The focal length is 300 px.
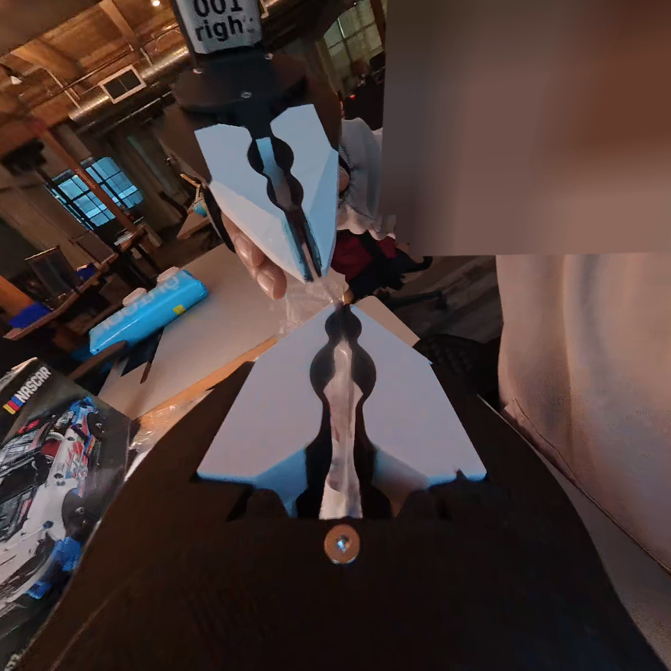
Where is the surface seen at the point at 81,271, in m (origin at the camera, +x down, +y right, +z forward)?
(-0.656, -2.586, 3.208)

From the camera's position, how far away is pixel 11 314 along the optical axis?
3.283 meters

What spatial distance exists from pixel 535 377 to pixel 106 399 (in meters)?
0.997

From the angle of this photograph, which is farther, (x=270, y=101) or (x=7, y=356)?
(x=7, y=356)

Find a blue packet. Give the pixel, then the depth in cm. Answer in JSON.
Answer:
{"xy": [147, 310], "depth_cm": 101.3}

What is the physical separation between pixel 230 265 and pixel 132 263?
338.3cm

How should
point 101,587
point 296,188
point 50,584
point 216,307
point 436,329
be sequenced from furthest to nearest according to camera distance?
1. point 436,329
2. point 216,307
3. point 50,584
4. point 296,188
5. point 101,587

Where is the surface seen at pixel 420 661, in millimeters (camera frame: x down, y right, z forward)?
(42, 11, 39)

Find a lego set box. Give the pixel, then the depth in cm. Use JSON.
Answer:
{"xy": [40, 464], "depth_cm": 49.8}

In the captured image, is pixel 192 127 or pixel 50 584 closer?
pixel 192 127

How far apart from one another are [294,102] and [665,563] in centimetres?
42.5

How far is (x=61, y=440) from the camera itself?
21.21 inches

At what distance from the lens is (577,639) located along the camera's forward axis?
0.040 m

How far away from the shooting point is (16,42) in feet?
8.349

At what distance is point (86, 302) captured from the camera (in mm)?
3024

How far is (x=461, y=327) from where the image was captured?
1.484m

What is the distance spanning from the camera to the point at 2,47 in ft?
8.311

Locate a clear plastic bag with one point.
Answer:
(315,293)

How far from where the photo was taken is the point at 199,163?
0.465ft

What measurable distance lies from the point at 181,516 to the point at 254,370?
43mm
